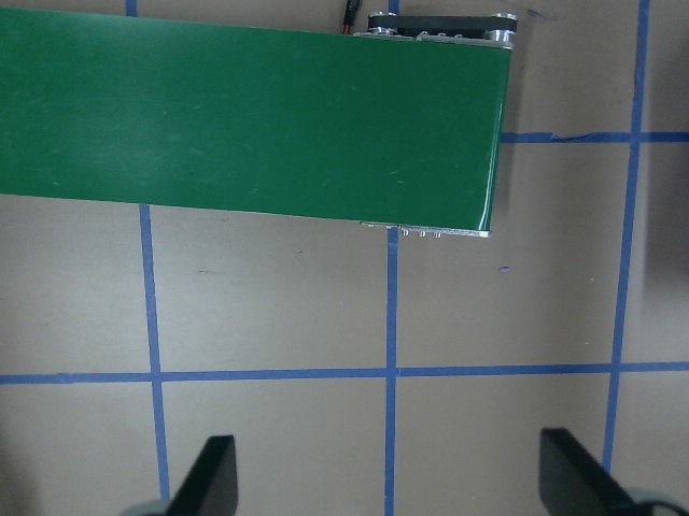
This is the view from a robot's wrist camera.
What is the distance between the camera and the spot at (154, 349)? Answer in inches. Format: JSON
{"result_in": 20.2}
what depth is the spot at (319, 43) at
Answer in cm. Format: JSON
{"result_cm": 40.2}
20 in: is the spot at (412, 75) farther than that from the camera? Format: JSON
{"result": false}
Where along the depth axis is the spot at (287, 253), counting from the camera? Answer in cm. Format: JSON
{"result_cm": 49.9}
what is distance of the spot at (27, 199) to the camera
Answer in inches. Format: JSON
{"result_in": 19.0}
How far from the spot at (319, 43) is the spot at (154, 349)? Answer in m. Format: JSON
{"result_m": 0.341}
